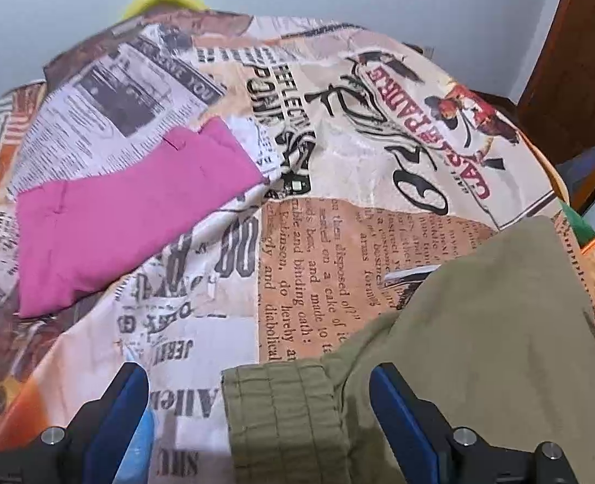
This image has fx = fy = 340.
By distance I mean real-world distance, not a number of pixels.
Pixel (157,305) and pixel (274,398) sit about 5.1in from each other.
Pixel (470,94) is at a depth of 17.2in.
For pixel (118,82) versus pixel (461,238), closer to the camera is pixel (461,238).
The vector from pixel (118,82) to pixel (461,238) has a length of 19.4in.
